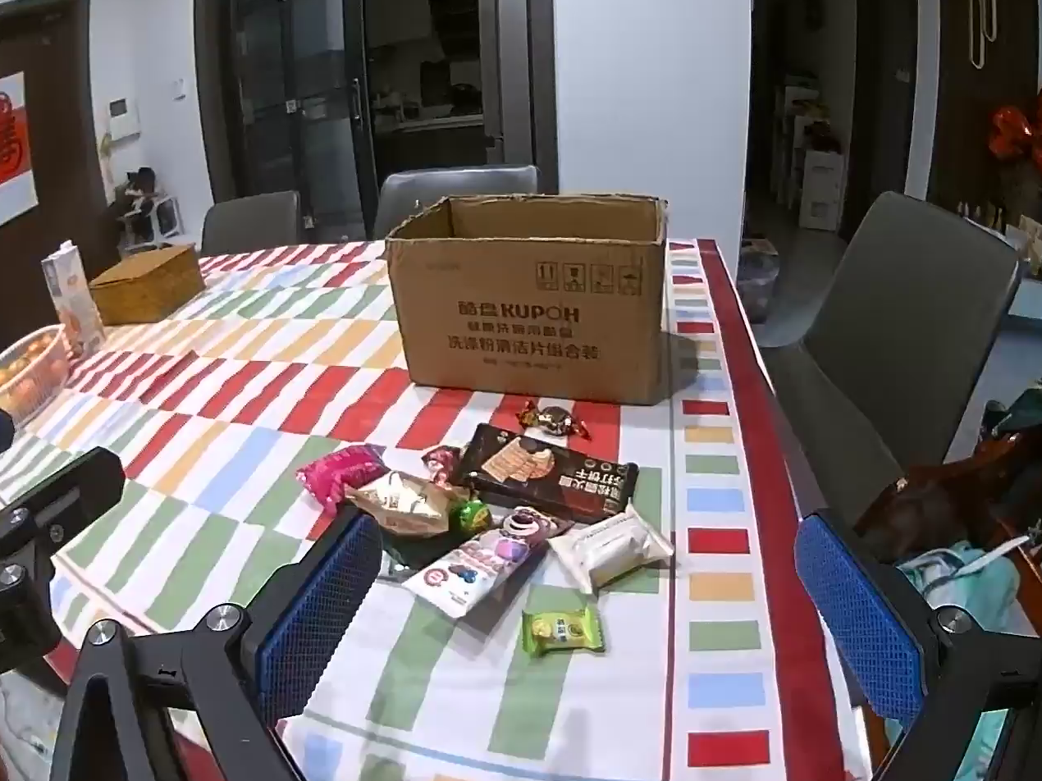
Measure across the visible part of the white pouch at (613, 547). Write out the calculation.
Physical span ≈ 5.9 cm
Edge pixels: (565, 569), (654, 529)
Apparent span = √((654 − 565)² + (569 − 529)²) = 98 px
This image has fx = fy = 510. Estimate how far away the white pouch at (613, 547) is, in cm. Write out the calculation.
Distance = focal length × physical span / apparent span = 510 × 5.9 / 98 = 30.7 cm
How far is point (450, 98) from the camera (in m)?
3.500
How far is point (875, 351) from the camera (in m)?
0.750
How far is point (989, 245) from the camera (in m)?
0.531
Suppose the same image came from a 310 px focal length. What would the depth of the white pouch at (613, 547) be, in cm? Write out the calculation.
Distance = focal length × physical span / apparent span = 310 × 5.9 / 98 = 18.7 cm
